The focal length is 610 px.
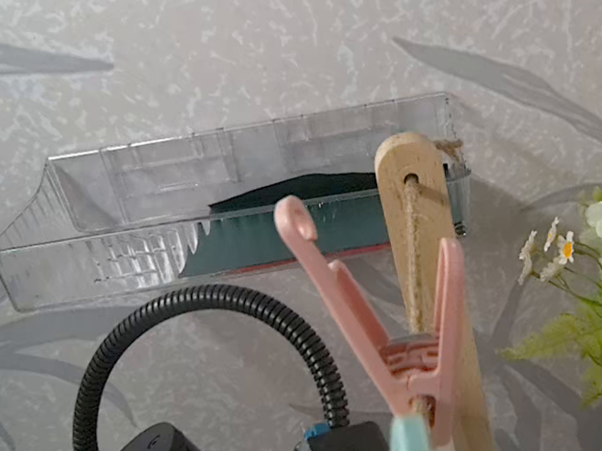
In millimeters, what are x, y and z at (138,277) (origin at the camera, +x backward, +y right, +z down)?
(-491, -112, 33)

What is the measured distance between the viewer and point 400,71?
52.2 centimetres

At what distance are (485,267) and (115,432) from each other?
41.5 centimetres

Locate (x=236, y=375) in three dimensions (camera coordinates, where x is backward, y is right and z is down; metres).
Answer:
(-0.670, -0.058, 0.140)

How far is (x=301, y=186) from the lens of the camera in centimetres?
52.1

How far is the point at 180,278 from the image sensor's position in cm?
49.3

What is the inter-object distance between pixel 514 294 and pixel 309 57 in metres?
0.300

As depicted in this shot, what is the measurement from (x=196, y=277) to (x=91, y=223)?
16.4 cm

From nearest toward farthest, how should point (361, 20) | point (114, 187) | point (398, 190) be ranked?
point (398, 190), point (361, 20), point (114, 187)

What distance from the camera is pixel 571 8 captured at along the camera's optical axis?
19.00 inches

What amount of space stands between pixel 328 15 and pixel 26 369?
441 millimetres

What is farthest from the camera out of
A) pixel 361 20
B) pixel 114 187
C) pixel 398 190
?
pixel 114 187

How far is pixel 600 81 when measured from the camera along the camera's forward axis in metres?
0.505

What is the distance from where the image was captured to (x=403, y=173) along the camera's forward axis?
234 mm

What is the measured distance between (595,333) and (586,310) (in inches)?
1.32

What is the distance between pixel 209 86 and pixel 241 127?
0.041 m

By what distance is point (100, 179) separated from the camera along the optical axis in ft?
1.931

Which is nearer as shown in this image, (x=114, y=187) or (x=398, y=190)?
(x=398, y=190)

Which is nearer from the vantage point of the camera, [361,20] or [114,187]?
[361,20]

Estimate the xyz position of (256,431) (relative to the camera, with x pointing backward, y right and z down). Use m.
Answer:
(-0.698, -0.039, 0.201)

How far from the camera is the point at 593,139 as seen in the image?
0.528 m

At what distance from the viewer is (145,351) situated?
666mm
